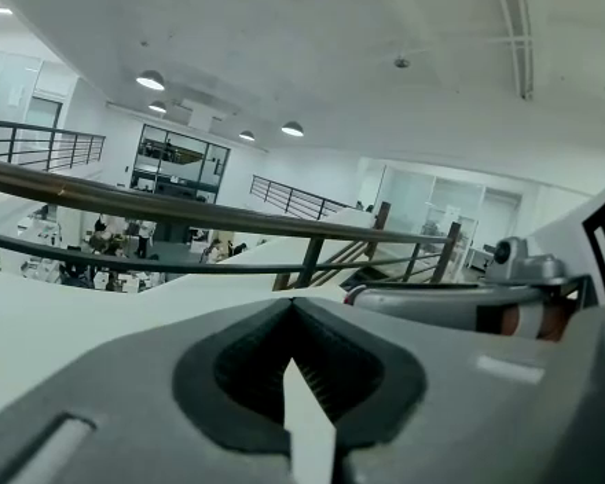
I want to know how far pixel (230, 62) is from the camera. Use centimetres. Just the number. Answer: 336
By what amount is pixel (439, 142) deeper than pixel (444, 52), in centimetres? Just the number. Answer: 121
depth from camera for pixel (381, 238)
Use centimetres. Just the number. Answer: 136
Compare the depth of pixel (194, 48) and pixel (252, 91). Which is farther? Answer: pixel (252, 91)
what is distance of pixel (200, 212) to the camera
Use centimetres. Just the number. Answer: 61
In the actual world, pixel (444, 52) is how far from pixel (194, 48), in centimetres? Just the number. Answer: 468
